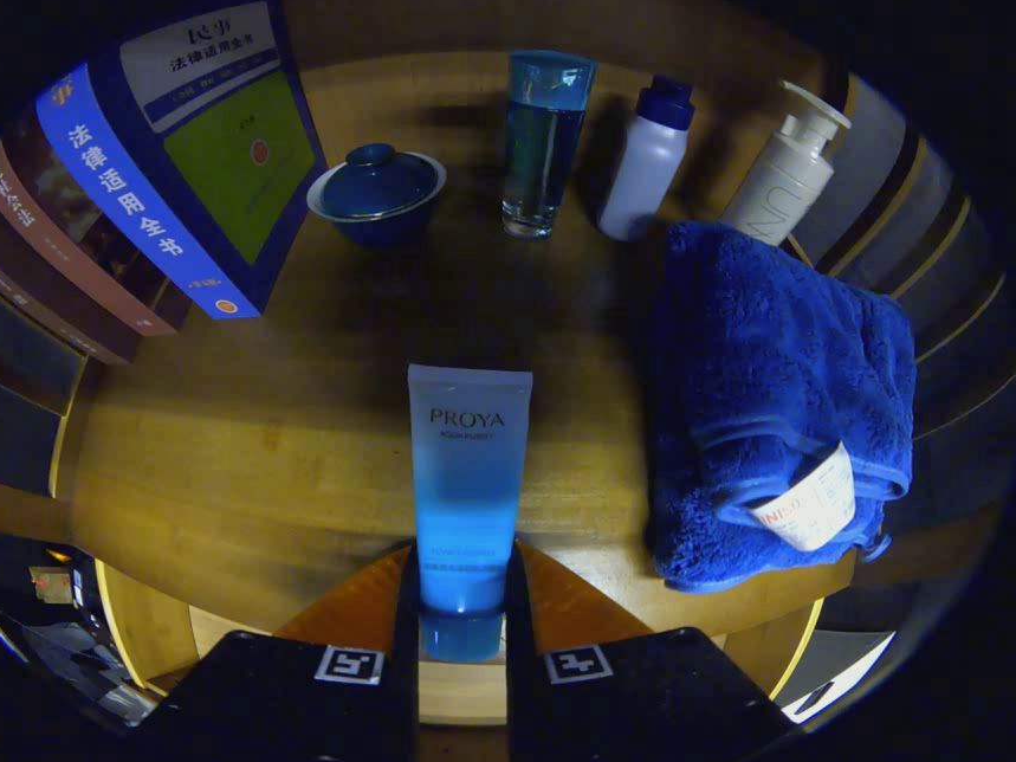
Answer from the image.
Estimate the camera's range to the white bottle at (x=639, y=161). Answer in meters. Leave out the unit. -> 0.138
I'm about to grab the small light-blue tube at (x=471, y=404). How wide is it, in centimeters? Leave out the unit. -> 3.2
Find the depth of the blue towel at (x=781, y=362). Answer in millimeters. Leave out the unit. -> 96
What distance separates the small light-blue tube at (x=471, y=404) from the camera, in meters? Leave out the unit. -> 0.109
